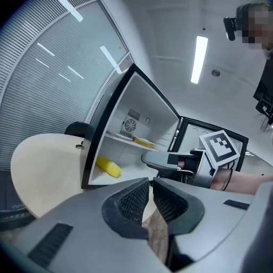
What's the distance to the corn at x=108, y=167 from the camera position? [m] Leave out the unit.
0.325
What's the distance to point x=189, y=81 from the camera position? [m] Leave out the unit.
1.957
What's the distance to point x=143, y=196 from the camera position? [m] Leave out the unit.
0.088
